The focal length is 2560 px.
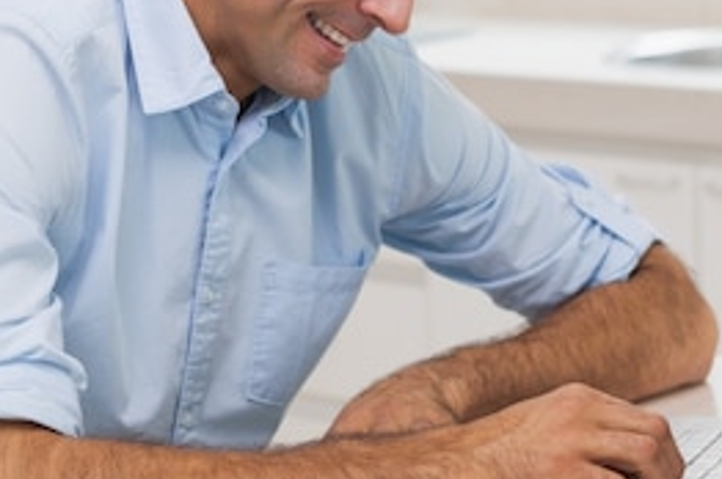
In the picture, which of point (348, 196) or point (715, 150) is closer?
point (348, 196)

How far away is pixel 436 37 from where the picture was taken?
15.0ft

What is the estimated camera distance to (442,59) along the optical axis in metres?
4.33

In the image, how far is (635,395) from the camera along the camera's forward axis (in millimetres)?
2194

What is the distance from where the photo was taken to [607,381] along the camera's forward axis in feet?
7.15

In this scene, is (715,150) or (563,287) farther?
(715,150)

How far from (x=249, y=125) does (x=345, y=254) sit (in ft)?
0.65

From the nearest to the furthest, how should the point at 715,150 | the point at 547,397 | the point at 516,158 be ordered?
the point at 547,397
the point at 516,158
the point at 715,150

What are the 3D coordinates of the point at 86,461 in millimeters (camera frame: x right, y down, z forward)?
(-183, 148, 1720)

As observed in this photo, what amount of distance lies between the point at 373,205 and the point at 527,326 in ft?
0.73

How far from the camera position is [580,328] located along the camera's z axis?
2.25m

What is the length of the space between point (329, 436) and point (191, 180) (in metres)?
0.22

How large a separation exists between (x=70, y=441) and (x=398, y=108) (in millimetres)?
556

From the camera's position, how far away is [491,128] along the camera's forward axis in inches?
90.2

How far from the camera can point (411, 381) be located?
6.83ft

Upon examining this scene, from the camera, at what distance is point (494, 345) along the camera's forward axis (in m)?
2.20

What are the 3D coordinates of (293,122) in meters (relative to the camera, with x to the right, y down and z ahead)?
(-0.05, -0.09, 2.02)

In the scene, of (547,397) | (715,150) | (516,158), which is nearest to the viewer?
(547,397)

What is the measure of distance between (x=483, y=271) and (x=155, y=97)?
507mm

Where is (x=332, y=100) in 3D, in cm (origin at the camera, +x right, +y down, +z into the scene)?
(-2, -11, 210)

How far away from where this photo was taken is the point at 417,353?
430cm

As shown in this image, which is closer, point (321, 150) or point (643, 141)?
point (321, 150)

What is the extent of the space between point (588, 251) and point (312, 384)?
2.14 meters
